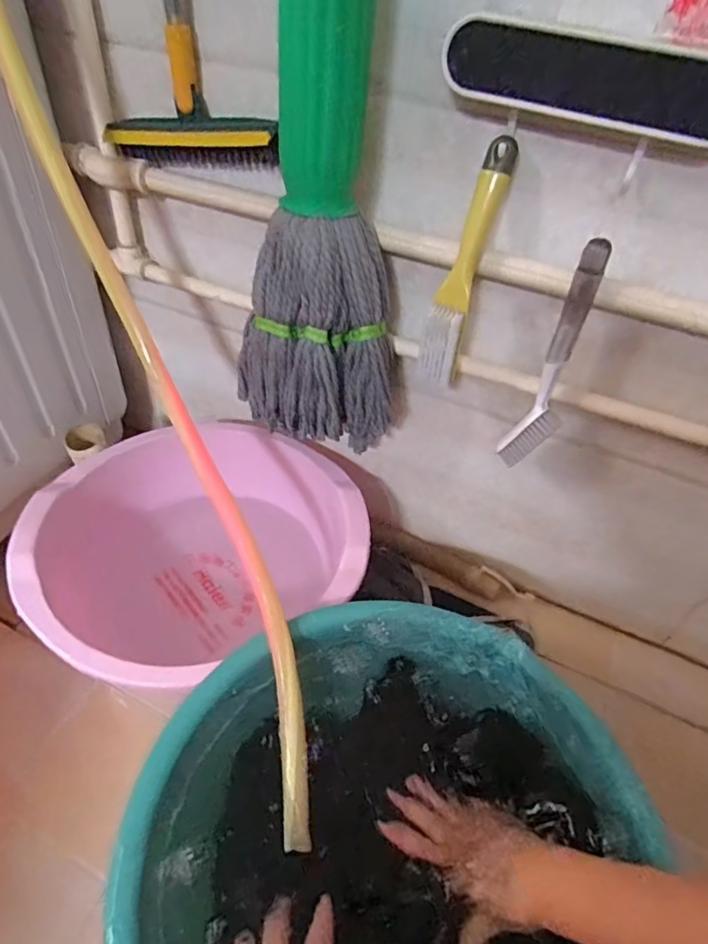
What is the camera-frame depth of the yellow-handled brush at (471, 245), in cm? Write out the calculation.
Edge pixels: (503, 134), (430, 380)
True size across the view ≈ 24.5 cm
Size in the image = sqrt((503 - 430)^2 + (380 - 134)^2) = 257 px
Focal length ≈ 530 px
Depth = focal length * true size / size in the image = 530 * 24.5 / 257 = 50.5 cm
